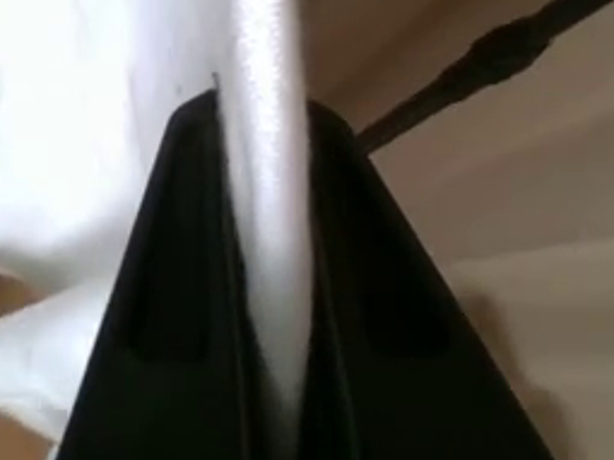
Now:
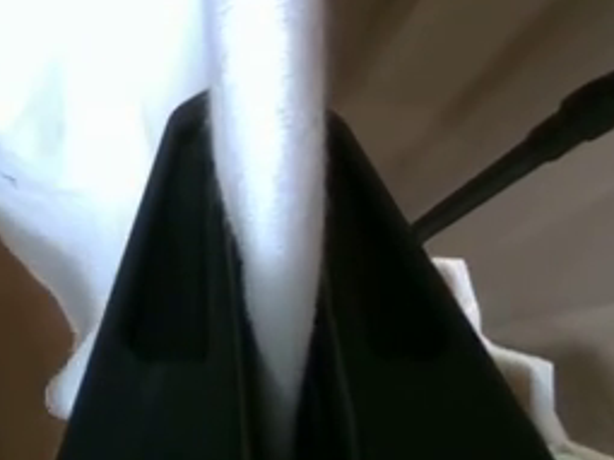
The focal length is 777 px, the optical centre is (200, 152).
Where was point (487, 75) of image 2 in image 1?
[419, 21]
